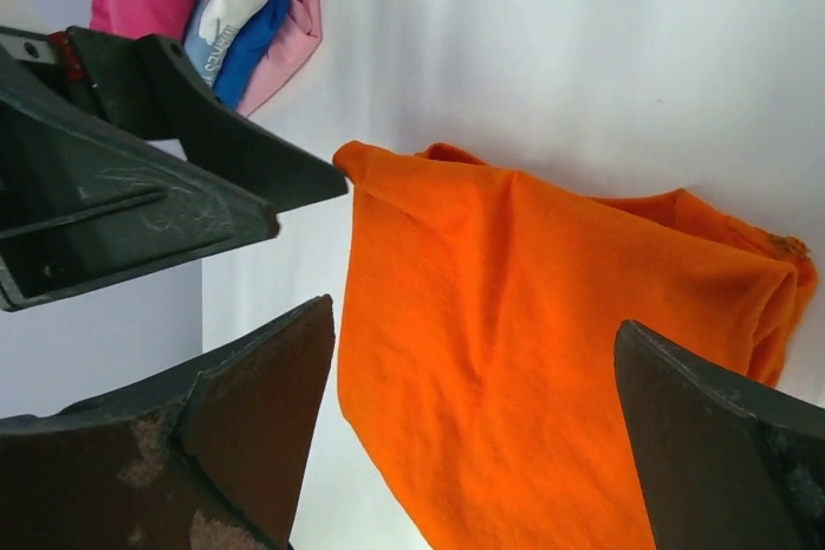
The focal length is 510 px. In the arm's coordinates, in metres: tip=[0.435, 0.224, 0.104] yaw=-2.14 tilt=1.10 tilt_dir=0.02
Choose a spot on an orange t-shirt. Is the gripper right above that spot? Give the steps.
Orange t-shirt: at (505, 266)
Where the gripper would land: (591, 308)
Error right in the picture: about -0.051 m
Error up in the picture: about 0.013 m
Picture right, in the arm's axes = (cos(yaw), sin(yaw)) = (cos(-2.14), sin(-2.14)) = (-0.539, -0.842)
Picture up, in the arm's axes = (-sin(yaw), cos(yaw)) = (0.842, -0.539)
Move = error right * picture right + error up * picture up = -0.051 * (-0.539, -0.842) + 0.013 * (0.842, -0.539) = (0.038, 0.036) m
Goal = tip + move = (0.435, 0.224) + (0.038, 0.036) = (0.473, 0.260) m
Length of the move = sqrt(0.038^2 + 0.036^2) = 0.052 m
Lined up (within 0.02 m)? 0.052 >= 0.02, so no
